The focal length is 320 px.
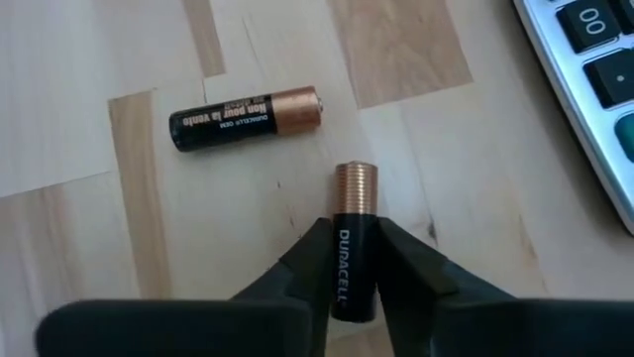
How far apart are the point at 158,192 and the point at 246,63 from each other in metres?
0.05

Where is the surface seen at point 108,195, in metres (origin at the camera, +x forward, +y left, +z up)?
(0.090, 0.061, -0.005)

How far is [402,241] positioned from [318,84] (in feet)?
0.17

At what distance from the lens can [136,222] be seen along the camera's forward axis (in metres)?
0.09

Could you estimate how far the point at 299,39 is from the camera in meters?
0.10

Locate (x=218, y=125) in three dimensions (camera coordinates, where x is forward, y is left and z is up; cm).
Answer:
(8.8, 2.9, 1.5)

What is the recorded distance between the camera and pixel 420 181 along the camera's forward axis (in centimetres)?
9.7

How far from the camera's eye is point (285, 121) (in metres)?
0.09

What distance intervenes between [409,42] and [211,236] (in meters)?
0.09

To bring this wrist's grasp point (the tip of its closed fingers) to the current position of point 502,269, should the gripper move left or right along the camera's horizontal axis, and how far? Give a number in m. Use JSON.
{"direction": "right", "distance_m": 0.044}

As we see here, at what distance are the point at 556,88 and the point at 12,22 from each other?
166mm

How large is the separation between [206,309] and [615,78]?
120mm

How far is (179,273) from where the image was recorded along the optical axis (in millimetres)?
89

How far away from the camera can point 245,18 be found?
3.93 inches

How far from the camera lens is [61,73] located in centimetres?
9.3

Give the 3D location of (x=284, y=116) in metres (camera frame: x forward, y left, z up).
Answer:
(0.090, 0.010, 0.018)

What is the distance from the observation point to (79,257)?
88 millimetres

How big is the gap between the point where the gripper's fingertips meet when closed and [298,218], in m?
0.02

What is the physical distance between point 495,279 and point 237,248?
0.253ft

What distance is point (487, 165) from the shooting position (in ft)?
0.33

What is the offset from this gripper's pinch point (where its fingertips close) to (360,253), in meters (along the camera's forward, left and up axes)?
(-0.028, 0.001, 0.000)

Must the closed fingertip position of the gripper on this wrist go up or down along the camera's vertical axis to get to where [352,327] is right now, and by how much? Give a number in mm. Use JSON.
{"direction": "down", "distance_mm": 24}
